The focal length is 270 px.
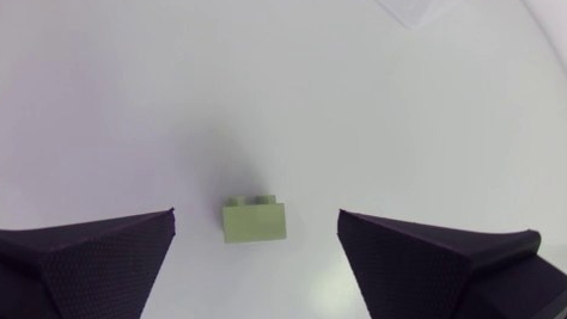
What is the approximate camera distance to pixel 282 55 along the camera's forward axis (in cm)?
18.0

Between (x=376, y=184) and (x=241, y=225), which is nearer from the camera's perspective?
(x=241, y=225)

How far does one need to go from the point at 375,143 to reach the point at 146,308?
0.628 ft

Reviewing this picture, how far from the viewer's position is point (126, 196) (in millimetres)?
149

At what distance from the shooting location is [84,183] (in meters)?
0.143

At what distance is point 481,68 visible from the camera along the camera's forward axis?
0.225 m

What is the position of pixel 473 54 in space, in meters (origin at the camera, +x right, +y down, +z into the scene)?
(0.208, -0.109, 0.225)

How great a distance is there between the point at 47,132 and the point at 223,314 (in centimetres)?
17.8

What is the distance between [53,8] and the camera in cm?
14.9

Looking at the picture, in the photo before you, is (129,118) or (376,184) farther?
(376,184)

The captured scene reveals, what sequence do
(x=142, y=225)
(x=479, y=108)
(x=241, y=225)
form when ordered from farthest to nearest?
1. (x=479, y=108)
2. (x=241, y=225)
3. (x=142, y=225)

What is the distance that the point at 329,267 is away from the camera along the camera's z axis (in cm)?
16.8

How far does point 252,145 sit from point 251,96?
32mm

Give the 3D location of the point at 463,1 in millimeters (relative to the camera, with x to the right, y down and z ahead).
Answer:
(229, -189, 240)

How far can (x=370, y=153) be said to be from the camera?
183 mm

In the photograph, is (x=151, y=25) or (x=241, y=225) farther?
(x=151, y=25)

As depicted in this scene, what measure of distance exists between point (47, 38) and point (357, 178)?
27.2cm

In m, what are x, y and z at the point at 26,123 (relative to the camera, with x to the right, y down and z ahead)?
(-0.194, -0.025, 0.136)

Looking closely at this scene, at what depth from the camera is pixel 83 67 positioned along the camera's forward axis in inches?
5.95

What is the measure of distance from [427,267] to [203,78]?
16.2 centimetres

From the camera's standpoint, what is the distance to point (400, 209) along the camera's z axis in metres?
0.182

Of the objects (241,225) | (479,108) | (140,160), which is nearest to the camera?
(241,225)

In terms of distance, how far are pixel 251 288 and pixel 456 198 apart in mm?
175
